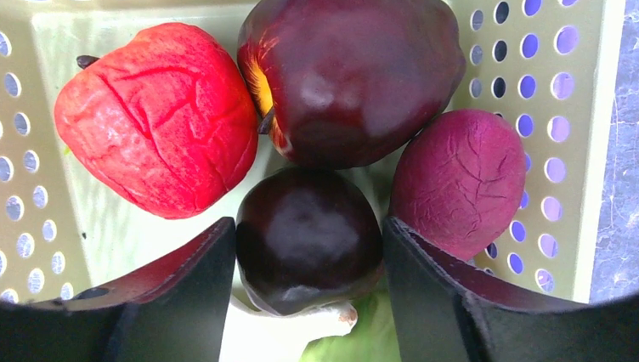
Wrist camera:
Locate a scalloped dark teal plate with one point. I'd need a view that shows the scalloped dark teal plate, and this one doesn't.
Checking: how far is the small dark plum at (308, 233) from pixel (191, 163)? Approximately 4.5 centimeters.
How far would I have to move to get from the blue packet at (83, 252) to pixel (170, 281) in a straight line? I can't tell, because I don't see any blue packet.
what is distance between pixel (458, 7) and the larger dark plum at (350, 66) Approximately 10.0 centimeters.
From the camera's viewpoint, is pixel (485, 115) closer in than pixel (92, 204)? Yes.
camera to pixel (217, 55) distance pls Approximately 12.2 centimeters.
